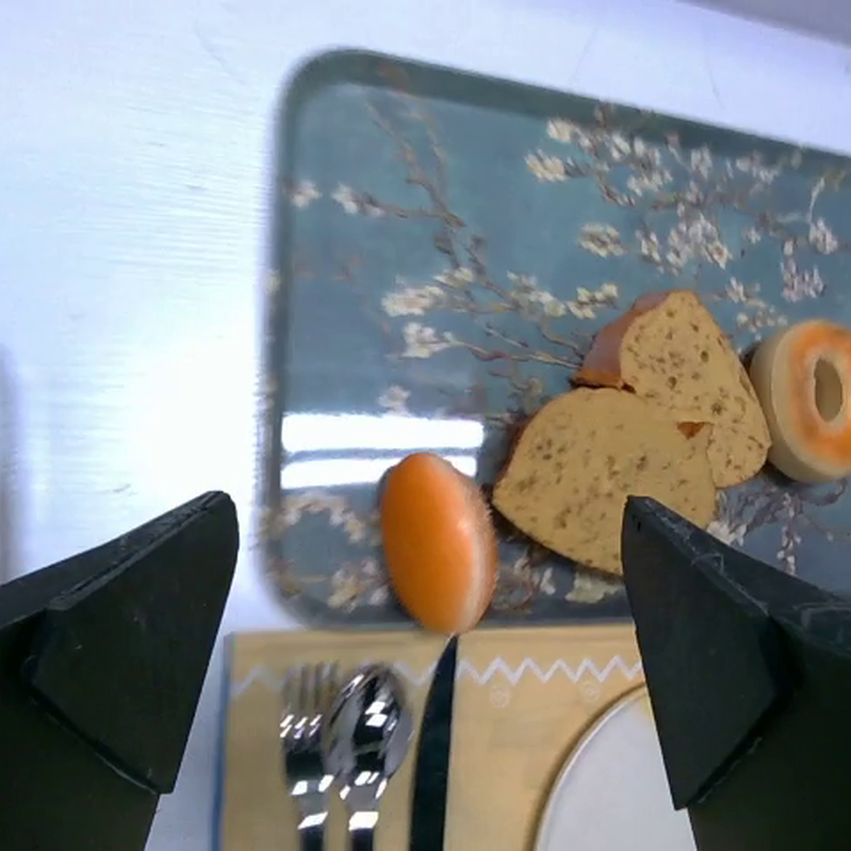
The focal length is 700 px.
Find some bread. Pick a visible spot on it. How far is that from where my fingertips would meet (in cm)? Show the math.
Where the fingertips would meet: pixel (425, 510), depth ≈ 14.9 cm
Bread: pixel (596, 447), depth ≈ 34.8 cm
Forward = object depth − fingertip depth = 34.8 − 14.9 = 19.9 cm
Right of the fingertips ≈ 7.8 cm
Down from the fingertips ≈ -0.9 cm
Distance = √(forward² + right² + down²) = √(19.9² + 7.8² + (-0.9)²) = 21.4 cm
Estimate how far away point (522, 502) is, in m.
0.345
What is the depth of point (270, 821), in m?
0.310
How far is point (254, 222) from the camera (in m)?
0.354
